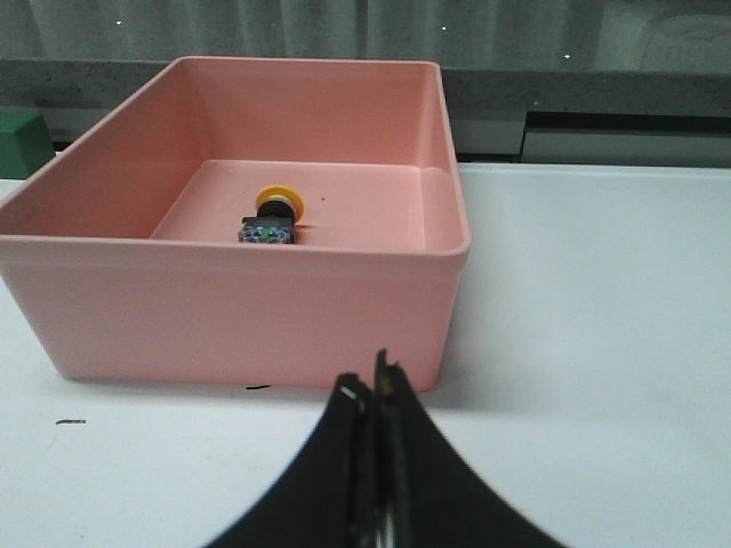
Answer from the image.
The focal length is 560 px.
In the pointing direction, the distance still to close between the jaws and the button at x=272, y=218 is 11.8 in.
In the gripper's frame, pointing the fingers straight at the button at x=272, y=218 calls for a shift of 2.8 in to the left and 1.8 in down.
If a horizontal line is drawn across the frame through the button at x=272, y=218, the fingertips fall below it.
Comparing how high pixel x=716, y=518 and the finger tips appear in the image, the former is lower.
